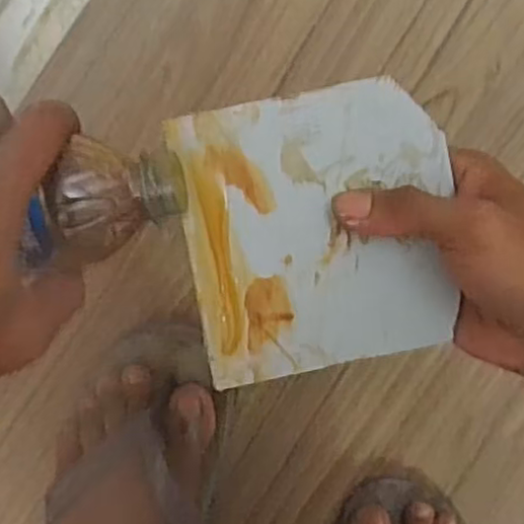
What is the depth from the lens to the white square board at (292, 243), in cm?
32.1
